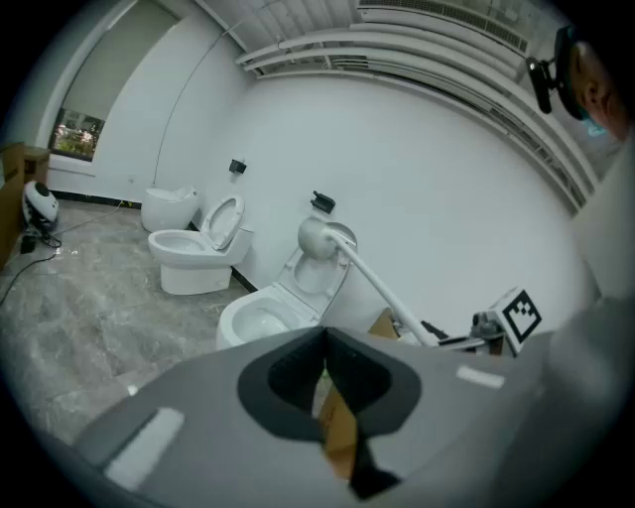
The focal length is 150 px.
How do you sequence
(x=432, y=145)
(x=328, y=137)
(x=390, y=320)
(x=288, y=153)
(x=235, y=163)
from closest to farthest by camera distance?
(x=390, y=320), (x=432, y=145), (x=328, y=137), (x=288, y=153), (x=235, y=163)

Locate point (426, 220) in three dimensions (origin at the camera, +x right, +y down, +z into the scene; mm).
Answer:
(728, -227, 901)

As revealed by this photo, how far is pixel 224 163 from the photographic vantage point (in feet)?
4.993

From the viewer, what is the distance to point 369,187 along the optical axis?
40.17 inches

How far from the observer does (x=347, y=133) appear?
105.6cm

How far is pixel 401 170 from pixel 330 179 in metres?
0.539

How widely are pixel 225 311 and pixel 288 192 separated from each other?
1.038 metres

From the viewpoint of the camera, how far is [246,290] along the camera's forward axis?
1.375 metres

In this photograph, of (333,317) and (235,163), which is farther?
(235,163)

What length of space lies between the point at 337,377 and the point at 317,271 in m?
0.837

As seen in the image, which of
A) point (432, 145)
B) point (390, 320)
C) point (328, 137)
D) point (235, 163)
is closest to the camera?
point (390, 320)

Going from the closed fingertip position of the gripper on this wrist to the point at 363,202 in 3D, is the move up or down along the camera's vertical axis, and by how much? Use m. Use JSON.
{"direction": "up", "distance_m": 0.422}

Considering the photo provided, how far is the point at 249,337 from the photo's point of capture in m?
0.707

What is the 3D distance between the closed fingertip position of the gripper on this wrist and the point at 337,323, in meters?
1.112

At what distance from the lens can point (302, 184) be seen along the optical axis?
1191 millimetres

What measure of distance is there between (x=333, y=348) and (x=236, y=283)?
156.8 centimetres

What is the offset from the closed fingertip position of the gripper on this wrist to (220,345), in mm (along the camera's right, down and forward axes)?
(-389, 299, 346)

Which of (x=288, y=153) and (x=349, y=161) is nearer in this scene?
(x=349, y=161)

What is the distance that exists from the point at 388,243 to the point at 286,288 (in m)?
0.747

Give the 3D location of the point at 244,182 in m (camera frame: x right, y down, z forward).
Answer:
(-0.809, -0.761, 1.406)

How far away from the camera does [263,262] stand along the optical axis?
1315 millimetres

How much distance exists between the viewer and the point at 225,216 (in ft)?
3.476

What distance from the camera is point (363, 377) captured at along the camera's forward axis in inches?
2.61

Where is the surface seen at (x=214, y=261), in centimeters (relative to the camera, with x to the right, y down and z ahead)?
(-77.2, 5.8, 96.0)

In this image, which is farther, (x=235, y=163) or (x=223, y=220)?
(x=235, y=163)

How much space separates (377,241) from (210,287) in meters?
1.368

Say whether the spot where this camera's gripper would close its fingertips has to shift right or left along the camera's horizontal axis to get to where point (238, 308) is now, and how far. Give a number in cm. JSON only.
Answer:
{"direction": "left", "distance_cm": 37.7}
